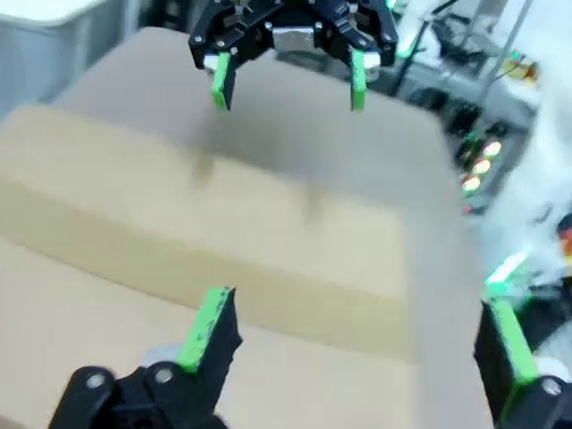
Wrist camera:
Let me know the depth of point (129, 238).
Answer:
27.9 centimetres
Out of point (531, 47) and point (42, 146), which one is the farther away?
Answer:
point (531, 47)
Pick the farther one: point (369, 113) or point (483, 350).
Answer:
point (369, 113)
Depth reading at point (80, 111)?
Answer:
54.5 centimetres
